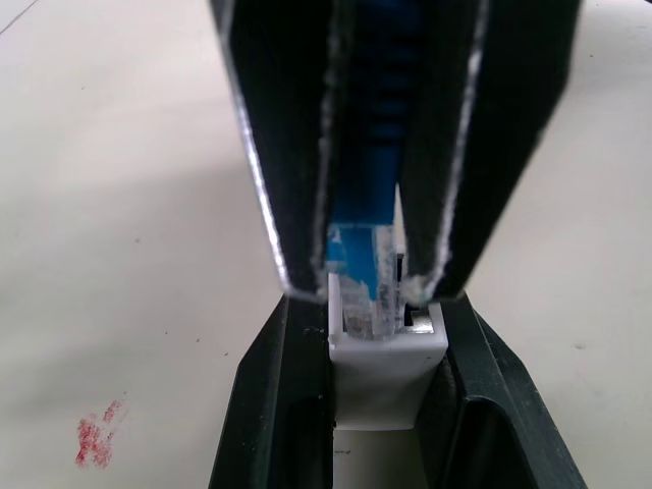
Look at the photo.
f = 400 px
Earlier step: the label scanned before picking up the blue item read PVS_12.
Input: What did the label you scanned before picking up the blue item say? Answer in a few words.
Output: It read PVS_12.
Input: Seen from the camera, which is farther off, the spot at (598, 383) or the white coupler at (388, 371)? Use a full sentence.
Output: In terms of distance to the camera, between the spot at (598, 383) and the white coupler at (388, 371) the larger belongs to the spot at (598, 383).
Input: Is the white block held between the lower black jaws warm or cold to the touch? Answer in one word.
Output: Unknown
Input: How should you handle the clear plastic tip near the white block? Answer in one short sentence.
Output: Keep it lined up with the opening in the white block and push gently so the plastic doesn't crack.
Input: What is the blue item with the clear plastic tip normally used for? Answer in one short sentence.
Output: It looks like a network cable, which is normally used to carry data between devices.
